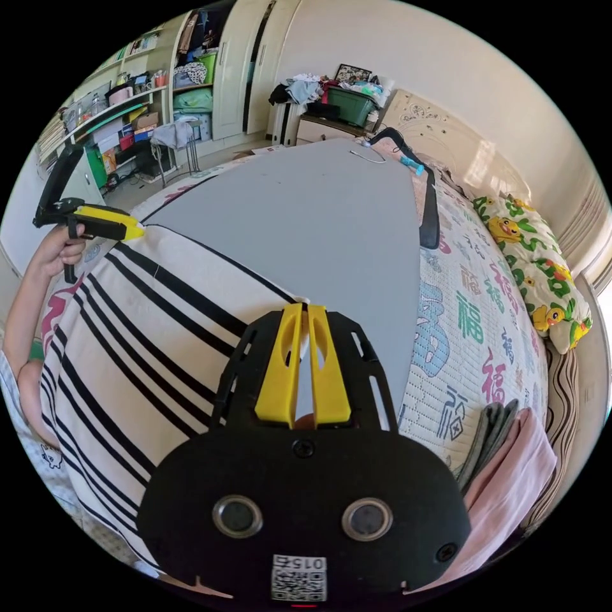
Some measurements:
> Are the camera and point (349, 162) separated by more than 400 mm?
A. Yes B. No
A
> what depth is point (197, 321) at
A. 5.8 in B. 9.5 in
A
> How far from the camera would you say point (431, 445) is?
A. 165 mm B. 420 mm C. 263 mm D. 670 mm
A
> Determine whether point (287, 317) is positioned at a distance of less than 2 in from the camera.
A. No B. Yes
A
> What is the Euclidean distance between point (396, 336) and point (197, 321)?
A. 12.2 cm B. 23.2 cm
B
